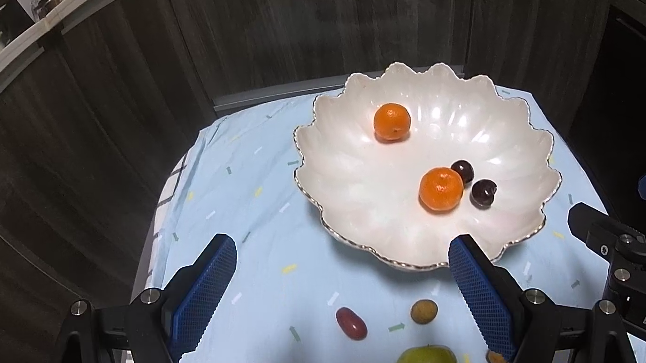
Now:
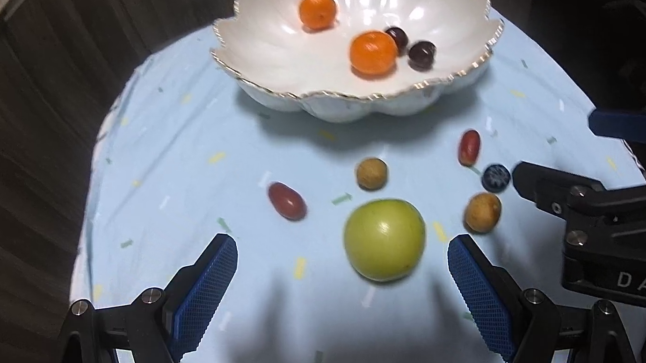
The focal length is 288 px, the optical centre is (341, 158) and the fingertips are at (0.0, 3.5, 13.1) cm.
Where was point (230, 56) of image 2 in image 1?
[308, 173]
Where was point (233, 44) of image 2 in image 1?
[310, 156]
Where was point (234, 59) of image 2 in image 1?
[310, 175]
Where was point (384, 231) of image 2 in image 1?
out of view
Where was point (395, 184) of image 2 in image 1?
[440, 319]
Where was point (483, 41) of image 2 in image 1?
[540, 193]
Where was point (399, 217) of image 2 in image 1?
[440, 361]
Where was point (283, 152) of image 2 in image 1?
[351, 276]
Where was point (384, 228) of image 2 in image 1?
out of view
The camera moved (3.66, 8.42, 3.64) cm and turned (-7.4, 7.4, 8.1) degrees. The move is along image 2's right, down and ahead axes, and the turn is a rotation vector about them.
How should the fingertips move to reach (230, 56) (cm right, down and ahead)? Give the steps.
Match in image 1: (308, 173)
Lens distortion: too large to triangulate
Estimated depth ~ 24.4 cm
Right of the camera ~ -10.4 cm
Down from the camera ~ -9.6 cm
Offset = (right, down, depth) - fingertips = (-10.4, -9.6, 24.4) - (0.0, 3.5, 13.1) = (-10.4, -13.1, 11.3) cm
Would closing now pinch that exact spot? no
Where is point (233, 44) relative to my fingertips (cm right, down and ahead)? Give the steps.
Match in image 1: (310, 156)
Lens distortion: too large to triangulate
Estimated depth ~ 26.2 cm
Right of the camera ~ -11.0 cm
Down from the camera ~ -11.6 cm
Offset = (right, down, depth) - fingertips = (-11.0, -11.6, 26.2) - (0.0, 3.5, 13.1) = (-11.0, -15.1, 13.1) cm
Would closing now pinch that exact spot? no
